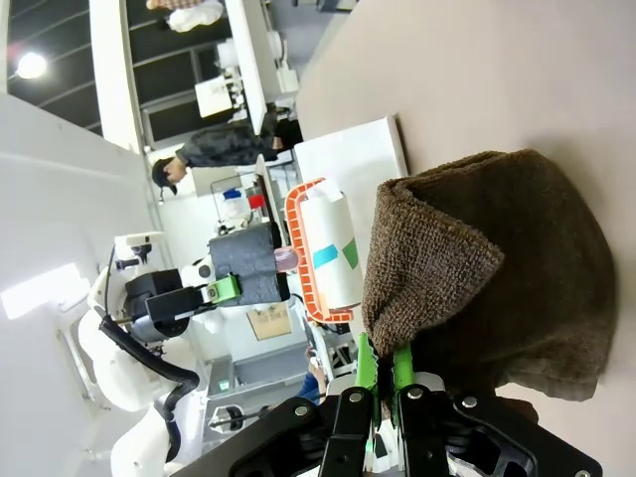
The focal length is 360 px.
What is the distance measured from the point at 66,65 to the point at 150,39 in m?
1.342

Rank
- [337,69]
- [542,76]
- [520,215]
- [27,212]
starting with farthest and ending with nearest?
[27,212] → [337,69] → [542,76] → [520,215]

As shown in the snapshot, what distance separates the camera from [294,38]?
331.5 cm

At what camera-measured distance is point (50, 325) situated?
204.5cm

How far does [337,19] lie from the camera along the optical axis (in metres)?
2.390

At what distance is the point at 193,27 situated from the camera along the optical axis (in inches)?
179.55

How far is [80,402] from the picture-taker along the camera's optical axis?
2.101 meters

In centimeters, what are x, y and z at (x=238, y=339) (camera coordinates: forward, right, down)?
(532.1, -112.3, 136.7)

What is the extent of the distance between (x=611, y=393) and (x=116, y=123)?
5355 mm

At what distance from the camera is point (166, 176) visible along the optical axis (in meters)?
2.160

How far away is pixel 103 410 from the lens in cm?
235.3

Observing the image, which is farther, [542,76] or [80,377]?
[80,377]

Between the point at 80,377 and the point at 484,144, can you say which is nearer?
the point at 484,144

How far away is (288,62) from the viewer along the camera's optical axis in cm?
378.5

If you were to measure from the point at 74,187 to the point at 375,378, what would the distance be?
3625 millimetres

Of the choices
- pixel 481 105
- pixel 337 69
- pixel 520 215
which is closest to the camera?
pixel 520 215

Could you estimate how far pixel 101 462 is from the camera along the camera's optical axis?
2.018 meters

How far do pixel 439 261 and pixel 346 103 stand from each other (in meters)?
0.413

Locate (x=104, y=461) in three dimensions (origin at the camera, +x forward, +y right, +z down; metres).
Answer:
(2.053, -1.547, 1.578)

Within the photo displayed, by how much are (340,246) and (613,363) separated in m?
0.228

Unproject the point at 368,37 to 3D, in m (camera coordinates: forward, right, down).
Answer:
(0.338, 0.059, -0.226)

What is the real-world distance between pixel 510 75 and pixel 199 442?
472.0 centimetres
